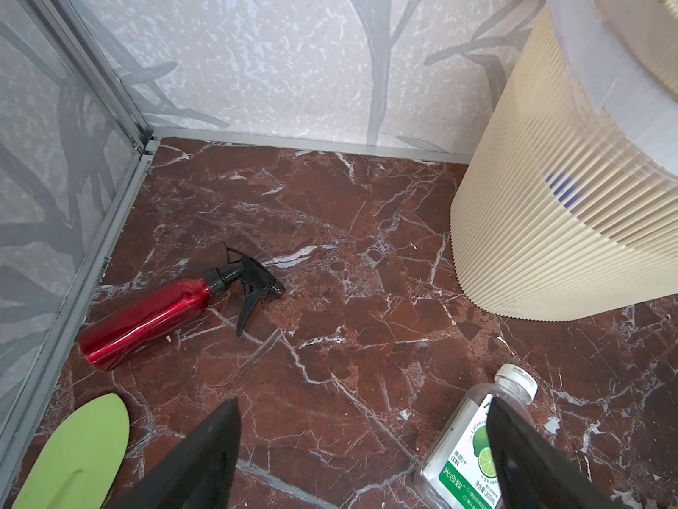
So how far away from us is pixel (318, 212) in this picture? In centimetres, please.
42.3 centimetres

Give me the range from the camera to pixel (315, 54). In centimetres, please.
39.1 centimetres

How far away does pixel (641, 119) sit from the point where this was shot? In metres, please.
0.135 metres

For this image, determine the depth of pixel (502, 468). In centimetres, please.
8.0 centimetres

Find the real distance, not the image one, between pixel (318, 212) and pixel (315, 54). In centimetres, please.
19.9 centimetres

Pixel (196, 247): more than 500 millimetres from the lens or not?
No

